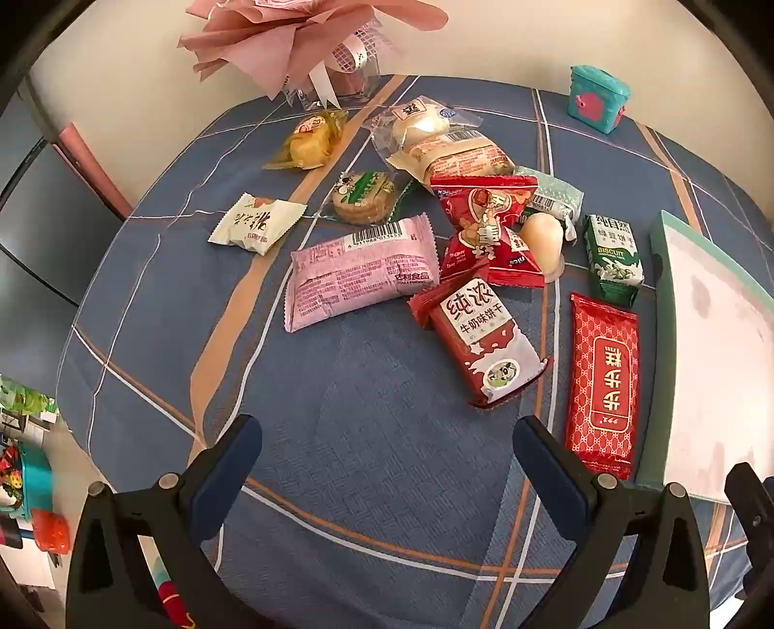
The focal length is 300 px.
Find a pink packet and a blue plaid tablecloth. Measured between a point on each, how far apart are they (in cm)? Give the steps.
Pink packet: pixel (361, 273), depth ≈ 17.6 cm
Blue plaid tablecloth: pixel (368, 435), depth ≈ 16.7 cm
Difference in the image plane ≈ 9.6 cm
Depth difference = 17.6 - 16.7 = 0.9 cm
Straight-line distance = √(difference in the image plane² + depth difference²) = √(9.6² + 0.9²) = 9.6 cm
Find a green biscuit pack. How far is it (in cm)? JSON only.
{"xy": [614, 259], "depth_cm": 15.9}
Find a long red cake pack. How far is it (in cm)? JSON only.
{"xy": [602, 382], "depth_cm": 14.5}
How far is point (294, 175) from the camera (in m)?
0.28
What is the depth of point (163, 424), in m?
0.19
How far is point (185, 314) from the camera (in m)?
0.23
